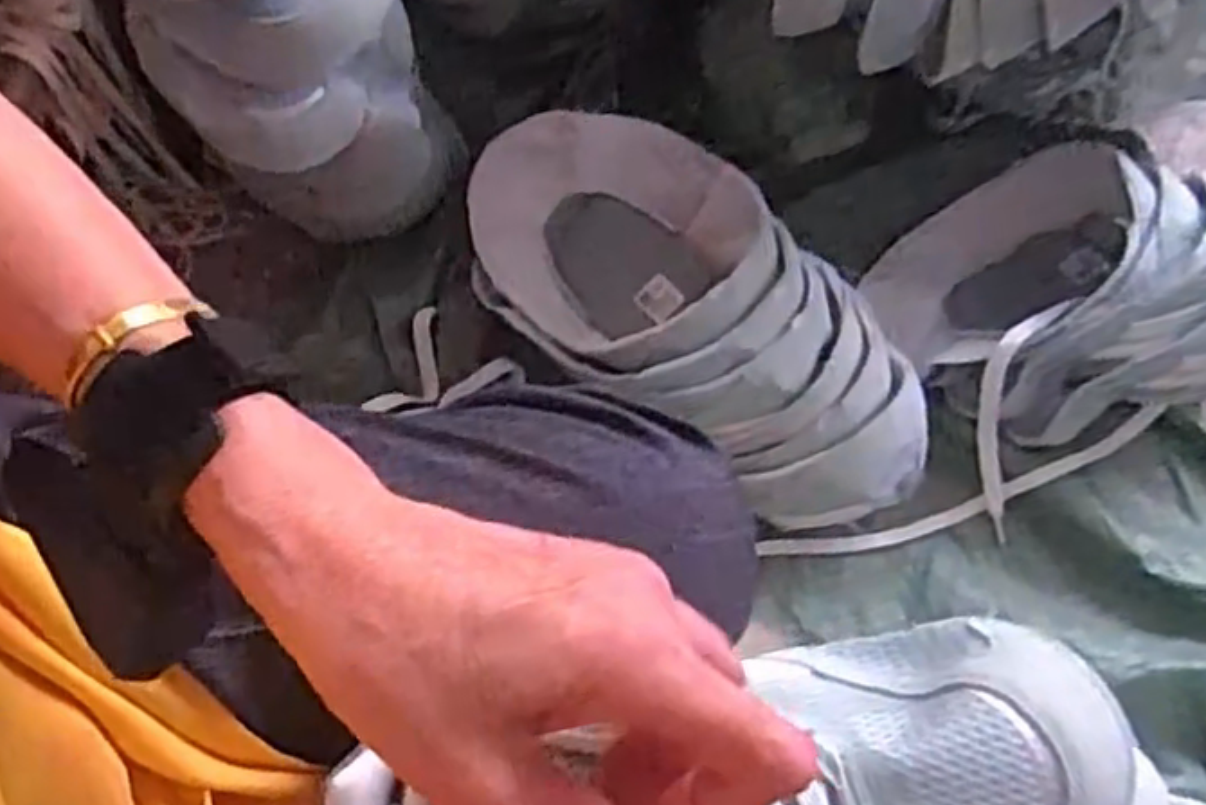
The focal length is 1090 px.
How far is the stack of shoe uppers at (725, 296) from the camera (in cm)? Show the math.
Edges: (486, 146), (921, 481)
Physical size ≈ 36.3 cm
Apparent size = √((921 − 486)² + (481 − 146)²) = 549 px
Distance = focal length × physical size / apparent size = 1090 × 36.3 / 549 = 72.1 cm
